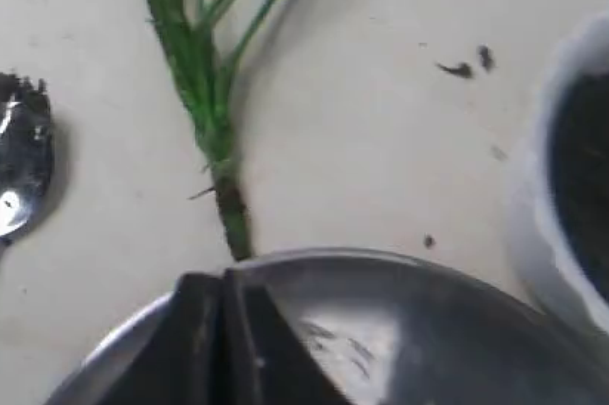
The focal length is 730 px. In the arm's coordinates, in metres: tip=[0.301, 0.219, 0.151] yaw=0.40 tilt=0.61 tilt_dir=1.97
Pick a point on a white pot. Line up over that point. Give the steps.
White pot: pixel (560, 235)
Spot straight below the gripper: (213, 319)
Offset right in the image ≈ 0.101 m
Offset up in the image ≈ 0.026 m
Image right, in the arm's axes = (cos(yaw), sin(yaw)) = (cos(0.40), sin(0.40)) = (0.921, 0.389)
Image up, in the arm's axes = (-sin(yaw), cos(yaw)) = (-0.389, 0.921)
Move = offset right × image right + offset up × image up = 0.101 × (0.921, 0.389) + 0.026 × (-0.389, 0.921) = (0.083, 0.063) m
New position = tip + move = (0.301, 0.219) + (0.083, 0.063) = (0.384, 0.282) m
Length of the move = √(0.083² + 0.063²) = 0.104 m
Lined up before the move (within 0.02 m)? 0.104 ≥ 0.02, so no
